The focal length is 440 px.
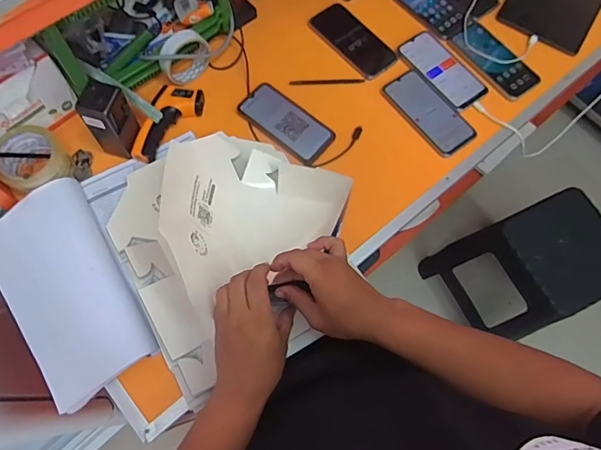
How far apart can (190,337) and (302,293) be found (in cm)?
18.7

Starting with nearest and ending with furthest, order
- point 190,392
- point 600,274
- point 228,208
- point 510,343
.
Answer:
point 510,343, point 190,392, point 228,208, point 600,274

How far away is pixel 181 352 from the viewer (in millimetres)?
581

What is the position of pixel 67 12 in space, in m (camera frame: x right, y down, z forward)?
(-0.255, -0.233, 0.473)

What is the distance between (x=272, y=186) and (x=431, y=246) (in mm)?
1042

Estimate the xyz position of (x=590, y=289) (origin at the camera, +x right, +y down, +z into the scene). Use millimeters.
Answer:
(710, 159, 1107)

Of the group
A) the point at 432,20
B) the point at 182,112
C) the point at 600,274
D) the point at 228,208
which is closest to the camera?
the point at 228,208

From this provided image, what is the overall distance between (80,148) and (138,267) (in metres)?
0.251

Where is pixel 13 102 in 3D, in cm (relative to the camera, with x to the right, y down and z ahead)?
(-40.5, -17.3, 60.7)

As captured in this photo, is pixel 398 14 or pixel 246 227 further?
pixel 398 14

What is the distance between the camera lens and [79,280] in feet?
2.000

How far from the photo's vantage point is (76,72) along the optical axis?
0.620 m

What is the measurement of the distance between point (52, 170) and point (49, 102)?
0.377 feet

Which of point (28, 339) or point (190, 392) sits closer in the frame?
point (190, 392)

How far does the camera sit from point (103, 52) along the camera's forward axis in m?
0.703

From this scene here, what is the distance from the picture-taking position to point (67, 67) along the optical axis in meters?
0.615

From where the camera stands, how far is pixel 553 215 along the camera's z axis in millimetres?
1156

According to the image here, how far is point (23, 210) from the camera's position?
2.120ft

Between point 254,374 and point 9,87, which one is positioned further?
point 9,87

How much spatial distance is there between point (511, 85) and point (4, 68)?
799 millimetres

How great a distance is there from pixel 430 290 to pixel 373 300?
1102 mm

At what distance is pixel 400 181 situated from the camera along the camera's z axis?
0.715 metres

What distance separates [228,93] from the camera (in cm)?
75.7
